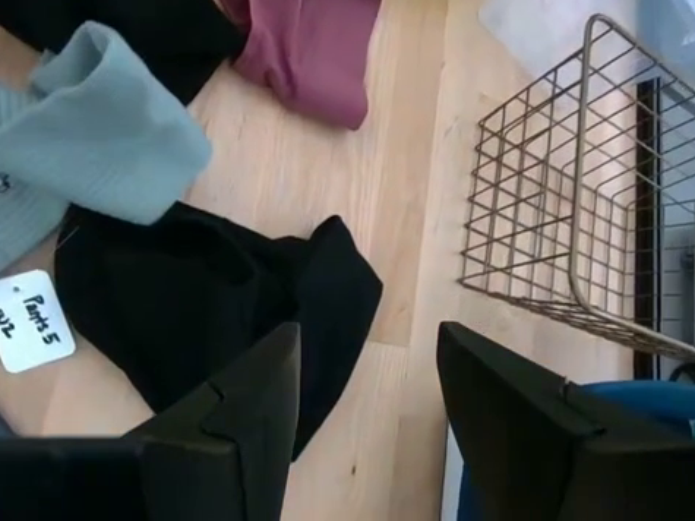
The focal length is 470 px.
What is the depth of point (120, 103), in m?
0.200
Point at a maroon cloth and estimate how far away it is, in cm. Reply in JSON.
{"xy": [305, 57], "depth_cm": 33.5}
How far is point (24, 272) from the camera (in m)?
0.253
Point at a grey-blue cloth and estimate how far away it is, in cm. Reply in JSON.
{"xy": [89, 141], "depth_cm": 21.8}
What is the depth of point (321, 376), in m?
0.275
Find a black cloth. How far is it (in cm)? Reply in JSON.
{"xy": [177, 287], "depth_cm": 24.8}
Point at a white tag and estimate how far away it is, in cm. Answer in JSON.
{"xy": [18, 300], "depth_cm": 24.8}
